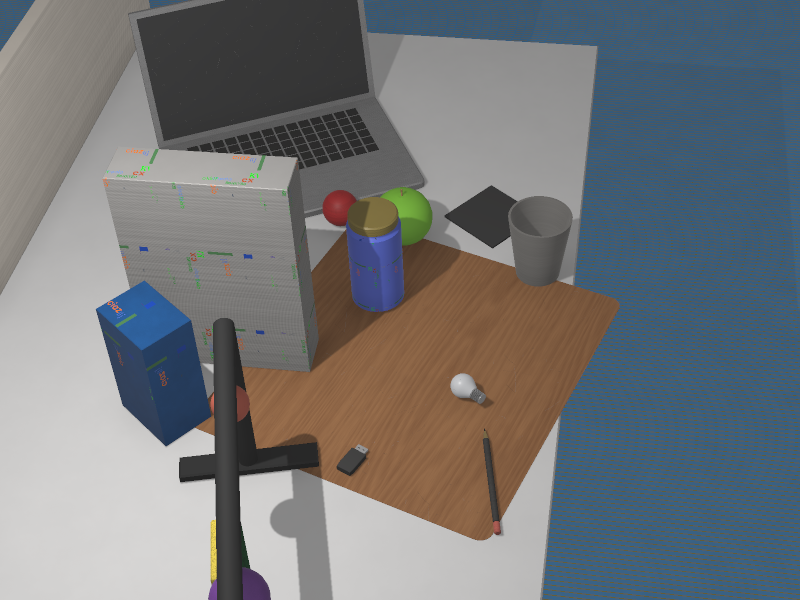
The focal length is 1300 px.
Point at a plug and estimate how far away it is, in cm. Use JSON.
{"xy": [352, 460], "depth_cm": 149.9}
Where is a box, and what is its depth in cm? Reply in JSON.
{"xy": [155, 362], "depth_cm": 144.5}
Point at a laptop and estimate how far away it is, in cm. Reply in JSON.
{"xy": [273, 90], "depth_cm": 194.8}
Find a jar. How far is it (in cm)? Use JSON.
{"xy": [375, 254], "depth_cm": 160.6}
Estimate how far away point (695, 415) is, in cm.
237.1
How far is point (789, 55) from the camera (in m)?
3.182
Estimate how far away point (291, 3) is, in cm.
189.0
